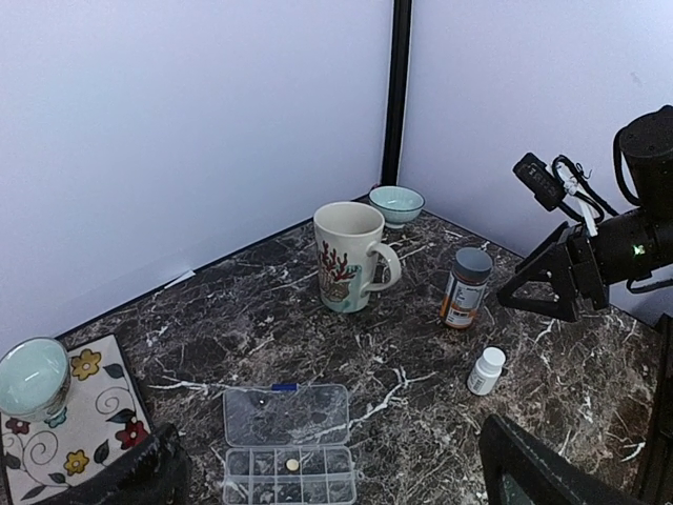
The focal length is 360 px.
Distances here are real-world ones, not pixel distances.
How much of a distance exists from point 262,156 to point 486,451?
608mm

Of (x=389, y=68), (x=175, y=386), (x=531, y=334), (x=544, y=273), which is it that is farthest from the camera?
(x=389, y=68)

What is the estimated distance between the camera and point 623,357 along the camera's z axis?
419 millimetres

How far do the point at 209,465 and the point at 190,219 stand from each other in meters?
0.39

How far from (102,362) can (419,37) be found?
2.816 ft

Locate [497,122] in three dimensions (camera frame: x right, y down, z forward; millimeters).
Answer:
(346, -267, 646)

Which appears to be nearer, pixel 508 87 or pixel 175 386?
pixel 175 386

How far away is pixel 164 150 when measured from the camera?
1.611ft

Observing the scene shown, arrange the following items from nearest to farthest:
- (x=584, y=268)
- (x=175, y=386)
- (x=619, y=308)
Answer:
(x=584, y=268) → (x=175, y=386) → (x=619, y=308)

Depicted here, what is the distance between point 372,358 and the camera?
17.71 inches

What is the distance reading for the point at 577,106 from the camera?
0.51 m

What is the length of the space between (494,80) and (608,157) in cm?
26.8

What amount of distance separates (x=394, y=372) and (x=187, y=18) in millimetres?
565

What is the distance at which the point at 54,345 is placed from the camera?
34.5 cm

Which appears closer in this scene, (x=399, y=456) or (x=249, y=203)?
(x=399, y=456)

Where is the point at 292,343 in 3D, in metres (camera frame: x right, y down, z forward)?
(-0.047, 0.119, 0.469)

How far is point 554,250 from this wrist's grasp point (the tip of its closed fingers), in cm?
24.5

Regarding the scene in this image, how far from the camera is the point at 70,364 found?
39.0 cm

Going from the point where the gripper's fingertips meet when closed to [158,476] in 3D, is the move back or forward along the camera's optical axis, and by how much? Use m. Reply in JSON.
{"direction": "back", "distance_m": 0.019}

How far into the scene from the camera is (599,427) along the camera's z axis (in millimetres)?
331

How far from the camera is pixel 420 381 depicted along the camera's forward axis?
0.42 meters

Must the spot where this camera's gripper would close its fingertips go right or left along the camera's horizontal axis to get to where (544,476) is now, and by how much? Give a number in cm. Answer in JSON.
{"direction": "right", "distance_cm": 4.5}

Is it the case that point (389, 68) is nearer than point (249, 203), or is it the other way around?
point (249, 203)

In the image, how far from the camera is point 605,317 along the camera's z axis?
49.6 cm

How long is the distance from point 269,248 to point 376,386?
0.34 meters

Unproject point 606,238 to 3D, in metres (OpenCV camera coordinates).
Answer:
(0.232, -0.013, 0.239)

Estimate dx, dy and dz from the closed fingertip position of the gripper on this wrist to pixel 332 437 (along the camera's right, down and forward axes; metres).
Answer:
(0.003, 0.144, 0.264)
